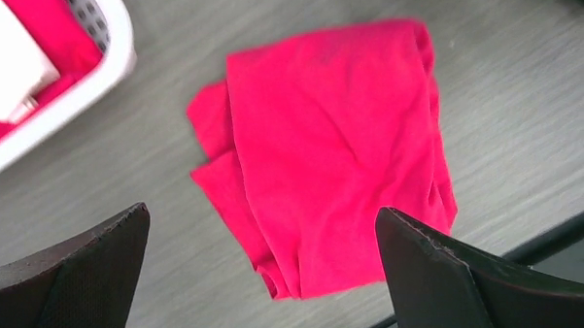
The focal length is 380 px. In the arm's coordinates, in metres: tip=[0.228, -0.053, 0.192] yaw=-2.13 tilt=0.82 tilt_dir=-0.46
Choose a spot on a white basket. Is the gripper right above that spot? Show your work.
White basket: at (99, 9)
Going straight down, the gripper lands at: (286, 176)
Error right in the picture: about -0.107 m
Error up in the picture: about 0.105 m
Picture right, in the arm's axes = (cos(yaw), sin(yaw)) = (cos(-2.13), sin(-2.13)) = (-0.531, -0.848)
Picture up, in the arm's axes = (-sin(yaw), cos(yaw)) = (0.848, -0.531)
Move = error right * picture right + error up * picture up = -0.107 * (-0.531, -0.848) + 0.105 * (0.848, -0.531) = (0.146, 0.035) m
Target = tip + move = (0.228, -0.053) + (0.146, 0.035) = (0.374, -0.018) m
Distance to move = sqrt(0.146^2 + 0.035^2) = 0.150 m
Lined up (within 0.02 m)? 0.150 >= 0.02, so no
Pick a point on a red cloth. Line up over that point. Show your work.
Red cloth: at (317, 132)
Going straight down, the gripper lands at: (286, 176)
Error right in the picture: about 0.023 m
Error up in the picture: about 0.033 m
Picture right, in the arm's axes = (cos(yaw), sin(yaw)) = (cos(-2.13), sin(-2.13)) = (-0.531, -0.848)
Picture up, in the arm's axes = (-sin(yaw), cos(yaw)) = (0.848, -0.531)
Move = error right * picture right + error up * picture up = 0.023 * (-0.531, -0.848) + 0.033 * (0.848, -0.531) = (0.016, -0.037) m
Target = tip + move = (0.228, -0.053) + (0.016, -0.037) = (0.244, -0.090) m
Distance to move = sqrt(0.016^2 + (-0.037)^2) = 0.040 m
Lined up to begin with (within 0.02 m)? 0.040 >= 0.02, so no
